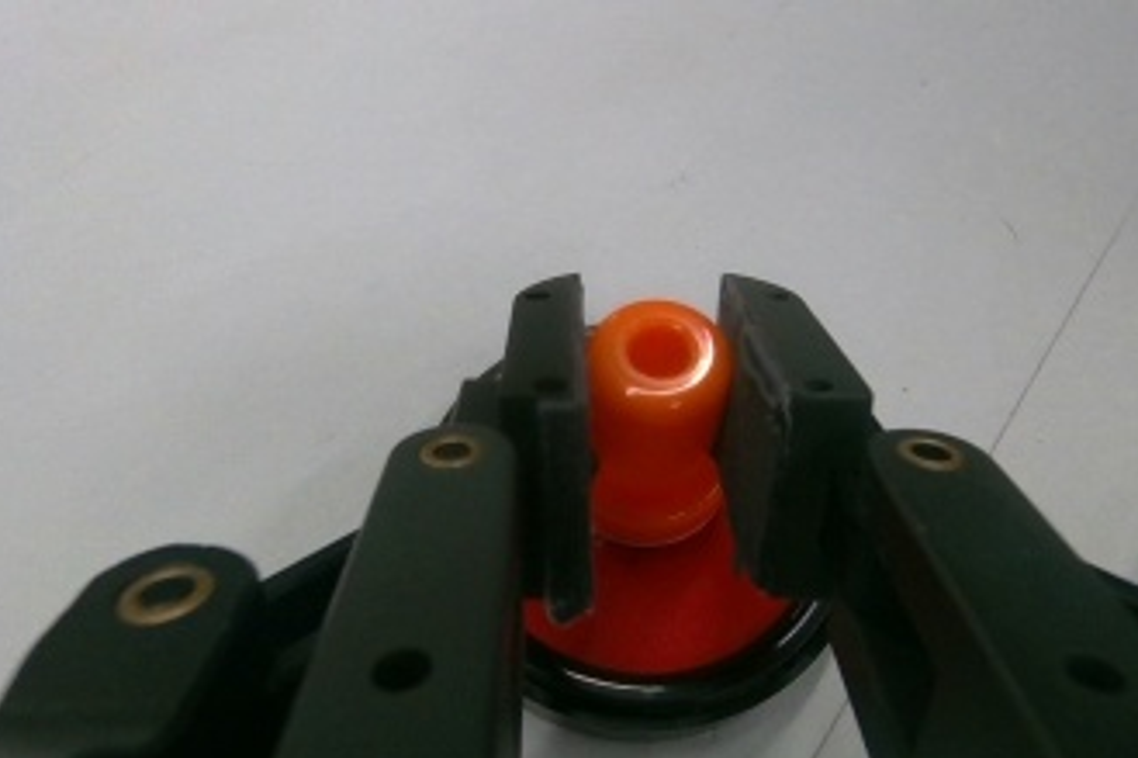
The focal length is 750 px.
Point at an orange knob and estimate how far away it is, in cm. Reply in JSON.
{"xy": [655, 347], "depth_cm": 9.8}
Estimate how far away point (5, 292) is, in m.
0.15
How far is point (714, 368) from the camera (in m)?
0.10
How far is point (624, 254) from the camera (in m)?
0.16
